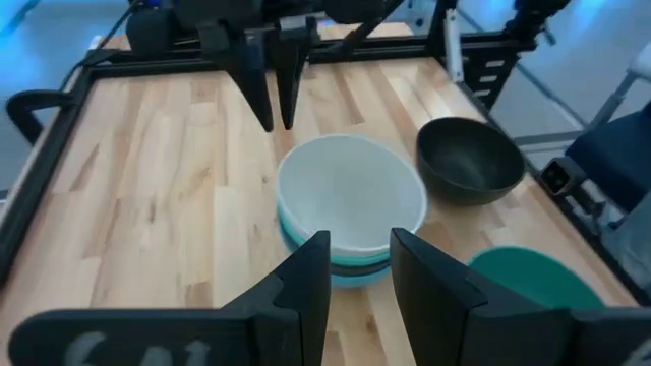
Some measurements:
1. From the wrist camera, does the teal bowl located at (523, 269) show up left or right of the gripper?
I'd say right.
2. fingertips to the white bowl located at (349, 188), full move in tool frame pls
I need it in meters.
You'd move 0.012m to the right, 0.072m down and 0.247m forward.
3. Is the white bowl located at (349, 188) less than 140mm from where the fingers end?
no
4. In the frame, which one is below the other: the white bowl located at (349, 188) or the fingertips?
The fingertips appear below the white bowl located at (349, 188) in the frame.
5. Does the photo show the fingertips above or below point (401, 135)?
The fingertips appear below point (401, 135) in the photo.
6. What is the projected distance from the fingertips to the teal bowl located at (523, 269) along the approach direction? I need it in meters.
Approximately 0.221m.
